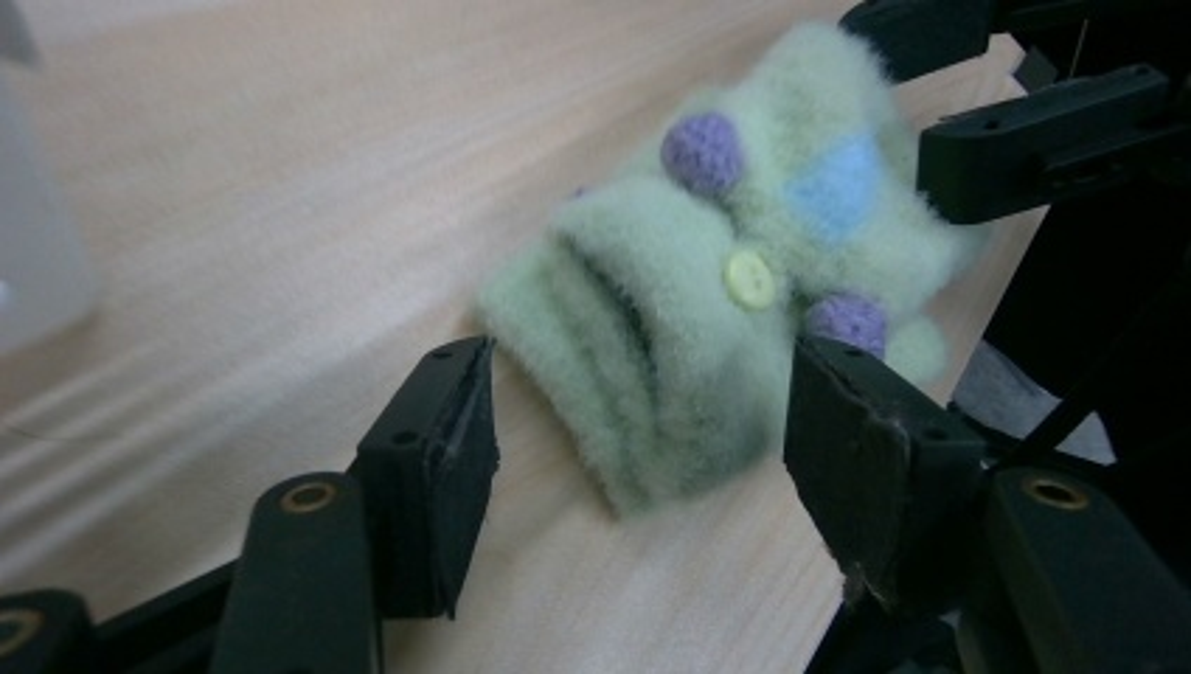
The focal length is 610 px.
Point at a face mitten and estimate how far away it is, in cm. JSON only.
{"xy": [759, 231], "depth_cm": 11.7}
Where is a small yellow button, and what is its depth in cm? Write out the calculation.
Location: (745, 271)
Endpoints: (749, 251), (749, 307)
Size in the image = 307 - 251 = 56 px
Actual size: about 1.1 cm
Depth = focal length * actual size / size in the image = 610 * 1.1 / 56 = 12.0 cm
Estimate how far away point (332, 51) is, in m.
0.138
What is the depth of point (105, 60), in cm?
11.5
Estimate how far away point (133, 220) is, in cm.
10.7
